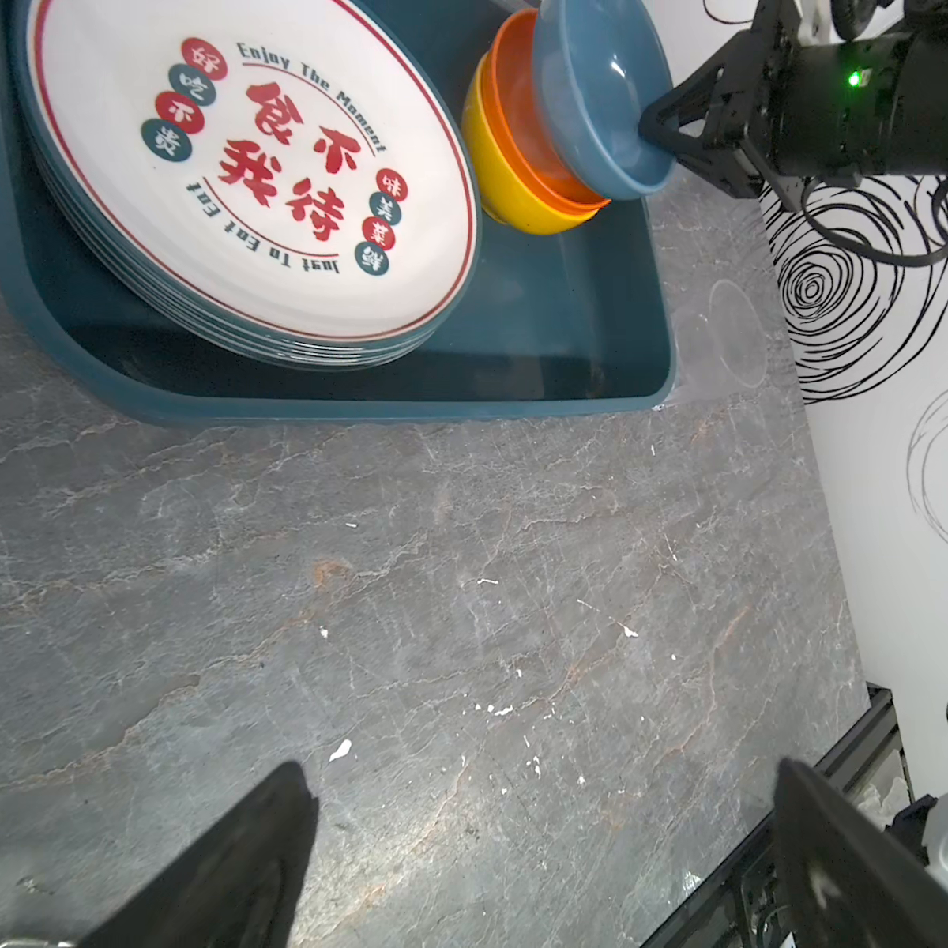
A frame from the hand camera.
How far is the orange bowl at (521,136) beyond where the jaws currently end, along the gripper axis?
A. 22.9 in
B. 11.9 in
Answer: B.
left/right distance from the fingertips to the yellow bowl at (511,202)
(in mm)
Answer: 17 mm left
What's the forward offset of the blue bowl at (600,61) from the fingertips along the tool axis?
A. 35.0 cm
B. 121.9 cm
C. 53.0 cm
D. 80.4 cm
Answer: A.
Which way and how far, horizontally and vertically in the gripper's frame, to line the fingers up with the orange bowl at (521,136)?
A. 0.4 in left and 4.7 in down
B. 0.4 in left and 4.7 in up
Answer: B.
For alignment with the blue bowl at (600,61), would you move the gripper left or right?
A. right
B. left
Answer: A.
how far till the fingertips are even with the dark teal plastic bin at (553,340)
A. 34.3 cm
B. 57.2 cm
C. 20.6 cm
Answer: A.
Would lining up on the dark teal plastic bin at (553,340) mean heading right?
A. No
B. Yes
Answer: B.
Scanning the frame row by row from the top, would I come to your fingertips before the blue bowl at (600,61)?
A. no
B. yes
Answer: A.
